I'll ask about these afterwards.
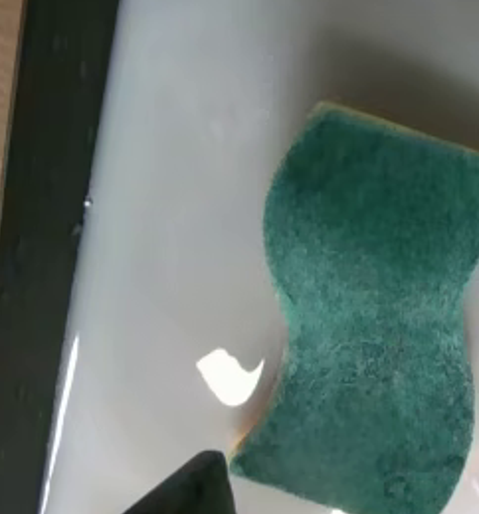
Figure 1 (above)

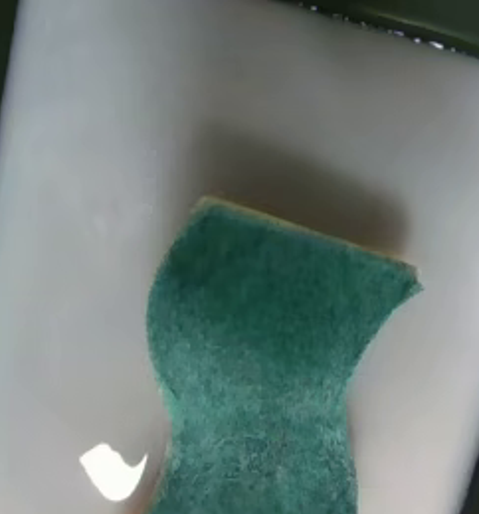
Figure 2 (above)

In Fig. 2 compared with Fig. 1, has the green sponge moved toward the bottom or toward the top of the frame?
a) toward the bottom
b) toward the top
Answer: a
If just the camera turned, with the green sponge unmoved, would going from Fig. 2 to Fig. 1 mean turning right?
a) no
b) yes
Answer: a
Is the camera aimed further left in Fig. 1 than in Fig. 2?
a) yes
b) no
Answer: a
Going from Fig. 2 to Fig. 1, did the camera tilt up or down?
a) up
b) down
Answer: b
